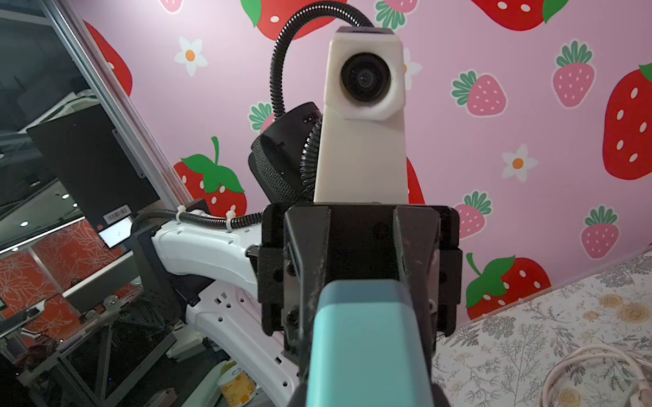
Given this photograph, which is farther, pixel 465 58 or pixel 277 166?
pixel 465 58

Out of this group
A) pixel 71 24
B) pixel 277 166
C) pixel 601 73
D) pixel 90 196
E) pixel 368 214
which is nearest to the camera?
pixel 368 214

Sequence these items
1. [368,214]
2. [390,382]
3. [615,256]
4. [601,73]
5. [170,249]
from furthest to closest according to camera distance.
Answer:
[615,256], [601,73], [170,249], [368,214], [390,382]

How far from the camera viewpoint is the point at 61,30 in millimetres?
725

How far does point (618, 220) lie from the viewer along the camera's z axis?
0.594 metres

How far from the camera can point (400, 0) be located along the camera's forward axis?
58.7 centimetres

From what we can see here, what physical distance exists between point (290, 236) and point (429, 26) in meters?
0.553

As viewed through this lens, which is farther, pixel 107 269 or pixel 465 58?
pixel 107 269

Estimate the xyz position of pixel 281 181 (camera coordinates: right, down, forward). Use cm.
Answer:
(-2.9, -1.5, 26.3)

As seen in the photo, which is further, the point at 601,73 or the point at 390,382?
the point at 601,73

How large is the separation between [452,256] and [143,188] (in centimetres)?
87.1

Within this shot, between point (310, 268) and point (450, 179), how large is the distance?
22.52 inches

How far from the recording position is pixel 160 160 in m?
0.772

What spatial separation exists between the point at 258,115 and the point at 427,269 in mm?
618

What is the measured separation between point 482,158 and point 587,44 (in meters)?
0.233

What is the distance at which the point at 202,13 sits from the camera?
26.39 inches

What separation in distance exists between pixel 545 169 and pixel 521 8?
0.255 m

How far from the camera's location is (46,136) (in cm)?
80.8

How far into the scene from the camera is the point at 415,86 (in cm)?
61.8

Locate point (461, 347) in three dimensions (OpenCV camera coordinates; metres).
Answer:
(0.237, 0.233, 0.608)

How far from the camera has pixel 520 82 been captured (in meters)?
0.575

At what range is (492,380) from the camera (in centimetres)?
51.1

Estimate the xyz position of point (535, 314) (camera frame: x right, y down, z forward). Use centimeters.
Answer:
(35.1, 17.3, 56.8)
